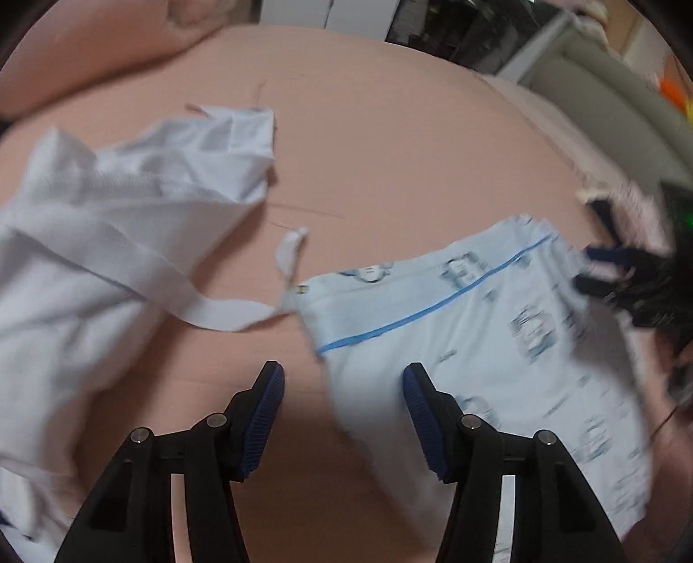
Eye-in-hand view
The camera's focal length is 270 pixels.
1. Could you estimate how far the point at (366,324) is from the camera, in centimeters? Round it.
It's about 14 cm away.
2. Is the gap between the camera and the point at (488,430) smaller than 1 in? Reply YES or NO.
NO.
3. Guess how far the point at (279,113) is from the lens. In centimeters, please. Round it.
It's roughly 27 cm from the lens.
